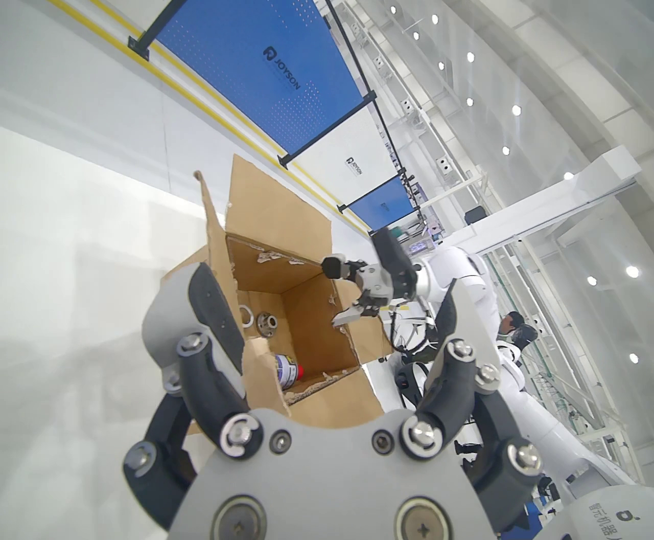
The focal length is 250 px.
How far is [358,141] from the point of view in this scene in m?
2.63

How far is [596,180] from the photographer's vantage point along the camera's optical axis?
439.9cm

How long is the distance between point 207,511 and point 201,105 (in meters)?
2.33

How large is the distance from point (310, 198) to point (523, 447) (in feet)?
10.27

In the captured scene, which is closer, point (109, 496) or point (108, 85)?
point (109, 496)

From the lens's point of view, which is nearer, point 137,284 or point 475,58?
point 137,284

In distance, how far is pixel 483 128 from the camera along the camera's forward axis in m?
6.60

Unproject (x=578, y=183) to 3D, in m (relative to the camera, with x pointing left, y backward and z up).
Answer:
(-5.166, -4.782, 1.820)

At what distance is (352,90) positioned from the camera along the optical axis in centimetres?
209.1

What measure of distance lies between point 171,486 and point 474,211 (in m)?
7.24

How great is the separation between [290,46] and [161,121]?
3.473 feet

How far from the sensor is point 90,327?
28.8 centimetres

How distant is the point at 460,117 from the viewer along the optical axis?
22.531 ft

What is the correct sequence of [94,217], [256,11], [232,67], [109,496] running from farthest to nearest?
[232,67]
[256,11]
[94,217]
[109,496]

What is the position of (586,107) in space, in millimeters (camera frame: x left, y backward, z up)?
(-5134, -4372, 3310)

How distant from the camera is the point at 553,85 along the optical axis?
4.83 meters

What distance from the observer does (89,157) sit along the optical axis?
0.92 m

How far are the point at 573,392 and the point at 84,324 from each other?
368.48 inches

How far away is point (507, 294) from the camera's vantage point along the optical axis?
6880 mm

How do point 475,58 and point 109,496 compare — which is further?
point 475,58

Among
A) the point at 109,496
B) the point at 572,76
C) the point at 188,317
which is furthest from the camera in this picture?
the point at 572,76

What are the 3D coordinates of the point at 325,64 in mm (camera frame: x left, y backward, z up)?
(65, -1848, 1608)

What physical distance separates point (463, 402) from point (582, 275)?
862.8 cm
